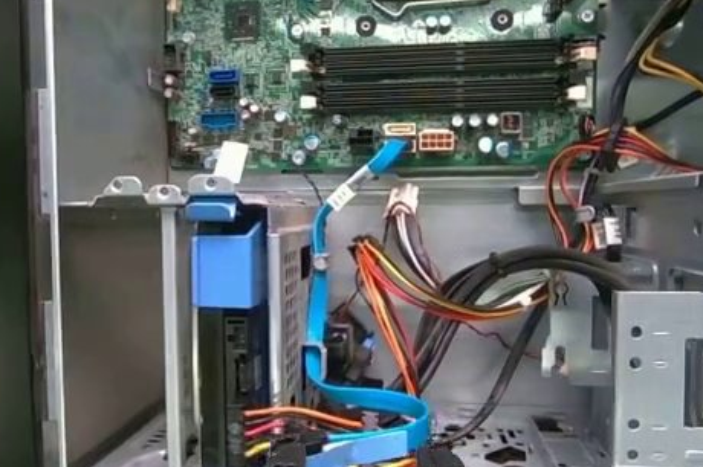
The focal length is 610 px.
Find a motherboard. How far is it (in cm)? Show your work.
Pixel: (353, 6)
Edge pixels: (167, 19), (596, 19)
Size in pixels = 596 − 167 = 429 px
True size ≈ 24.9 cm
Distance = focal length × true size / size in pixels = 610 × 24.9 / 429 = 35.4 cm
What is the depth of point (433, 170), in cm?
35.6
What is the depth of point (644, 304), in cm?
19.5
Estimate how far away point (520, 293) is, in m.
0.307
